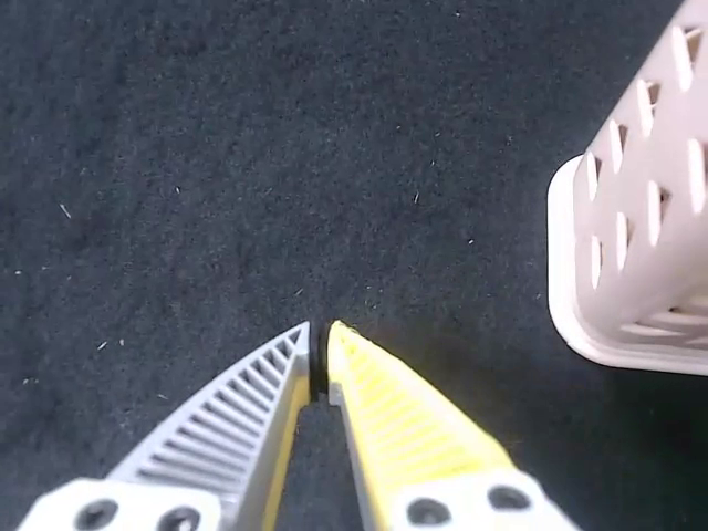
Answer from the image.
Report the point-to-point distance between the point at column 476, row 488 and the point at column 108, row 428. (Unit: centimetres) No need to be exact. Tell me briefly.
It comes to 13 centimetres.

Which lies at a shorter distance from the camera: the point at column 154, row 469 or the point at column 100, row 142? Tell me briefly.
the point at column 154, row 469

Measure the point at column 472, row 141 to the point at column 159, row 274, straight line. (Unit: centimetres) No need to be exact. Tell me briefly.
approx 12 centimetres

